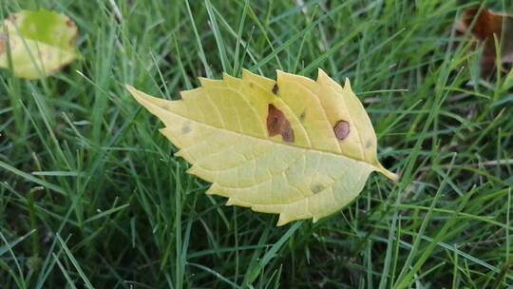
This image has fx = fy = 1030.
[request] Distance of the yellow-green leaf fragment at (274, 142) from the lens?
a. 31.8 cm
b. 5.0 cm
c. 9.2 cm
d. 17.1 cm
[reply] a
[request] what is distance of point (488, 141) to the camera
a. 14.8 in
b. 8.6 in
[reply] a
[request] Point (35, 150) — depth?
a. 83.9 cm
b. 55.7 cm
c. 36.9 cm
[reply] c
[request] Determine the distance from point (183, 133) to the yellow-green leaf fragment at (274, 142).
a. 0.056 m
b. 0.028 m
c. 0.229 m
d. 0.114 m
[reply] b
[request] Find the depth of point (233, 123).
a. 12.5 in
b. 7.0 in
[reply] a
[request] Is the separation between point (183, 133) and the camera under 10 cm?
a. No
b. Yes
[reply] a
